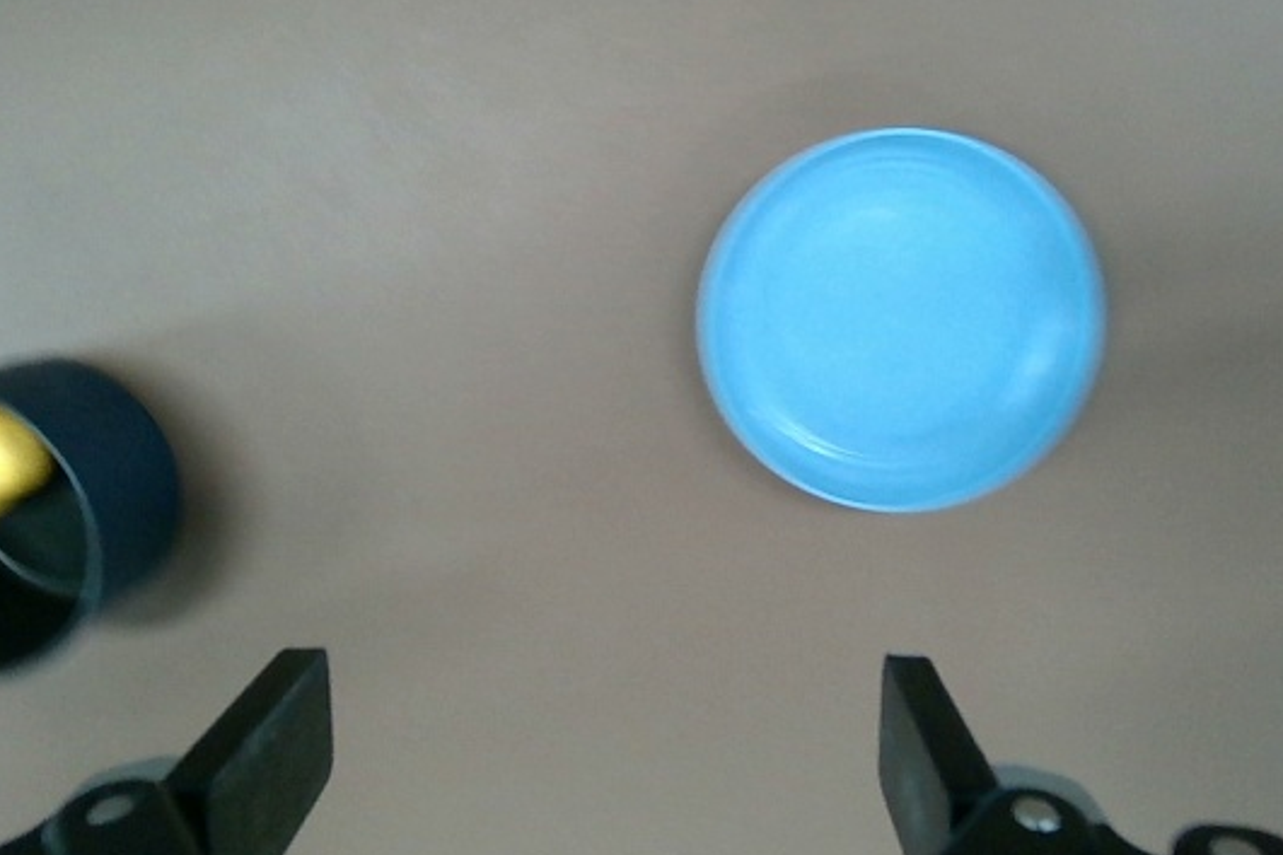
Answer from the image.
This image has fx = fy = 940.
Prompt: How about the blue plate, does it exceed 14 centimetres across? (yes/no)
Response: yes

